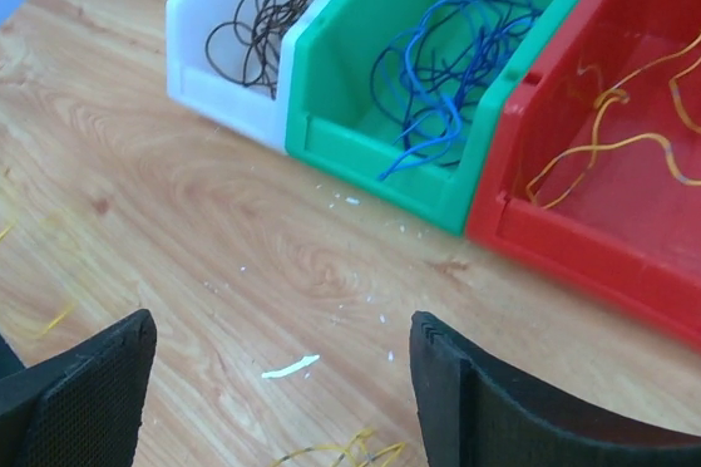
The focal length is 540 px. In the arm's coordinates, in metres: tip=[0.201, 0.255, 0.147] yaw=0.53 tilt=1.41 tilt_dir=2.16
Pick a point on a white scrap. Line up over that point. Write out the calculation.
White scrap: pixel (290, 369)
Going straight down, the gripper lands at: (387, 431)
Error right in the picture ≈ -0.051 m
Error up in the picture ≈ 0.036 m
Picture right, in the arm's axes = (cos(yaw), sin(yaw)) = (cos(0.53), sin(0.53)) = (0.863, 0.506)
Picture up, in the arm's axes = (-sin(yaw), cos(yaw)) = (-0.506, 0.863)
Move = error right × picture right + error up × picture up = -0.051 × (0.863, 0.506) + 0.036 × (-0.506, 0.863) = (-0.062, 0.005) m
New position = tip + move = (0.201, 0.255) + (-0.062, 0.005) = (0.139, 0.260) m
Distance to move = √((-0.062)² + 0.005²) = 0.062 m
Lined up to begin with (within 0.02 m)? 0.062 ≥ 0.02, so no
